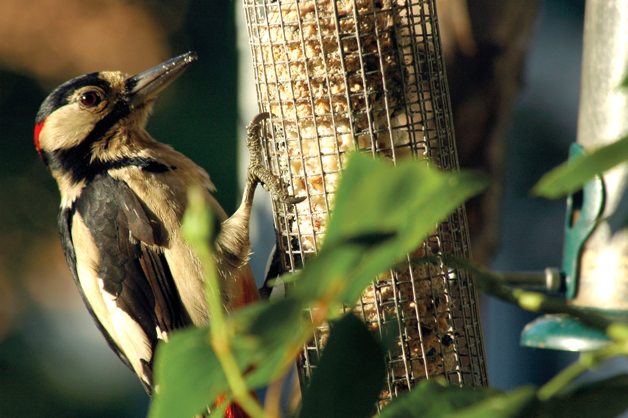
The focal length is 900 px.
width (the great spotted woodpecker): 7 centimeters
